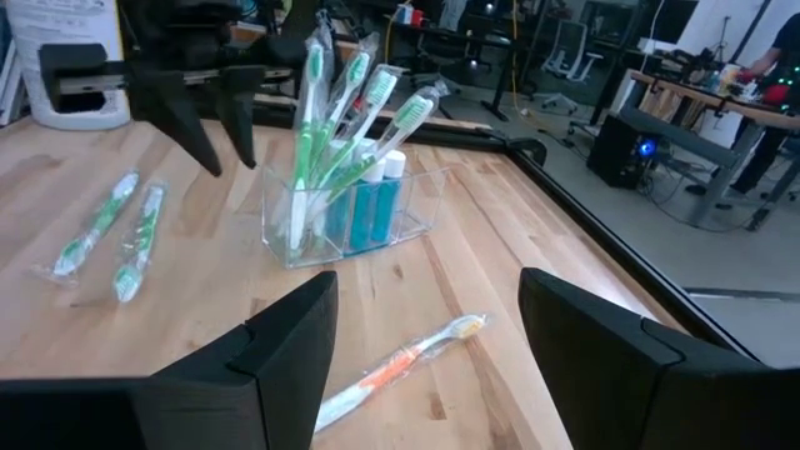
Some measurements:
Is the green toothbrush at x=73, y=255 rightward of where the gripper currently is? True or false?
false

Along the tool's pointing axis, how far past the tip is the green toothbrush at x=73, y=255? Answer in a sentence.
Measured along the approach axis, the fingertips are short of the green toothbrush at x=73, y=255 by 7.5 in.

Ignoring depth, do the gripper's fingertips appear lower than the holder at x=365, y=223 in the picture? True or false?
True.

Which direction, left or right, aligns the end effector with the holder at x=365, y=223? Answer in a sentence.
To reach the holder at x=365, y=223, the hand has to go left.

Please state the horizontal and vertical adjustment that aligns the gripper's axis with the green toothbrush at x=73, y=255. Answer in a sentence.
The gripper should go 10.4 in to the left and 3.2 in down.

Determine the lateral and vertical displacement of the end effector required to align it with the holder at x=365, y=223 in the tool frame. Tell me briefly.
It's 1.6 in to the left and 3.3 in down.

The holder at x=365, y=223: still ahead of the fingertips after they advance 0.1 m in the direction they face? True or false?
true

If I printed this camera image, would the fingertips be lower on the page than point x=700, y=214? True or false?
True.

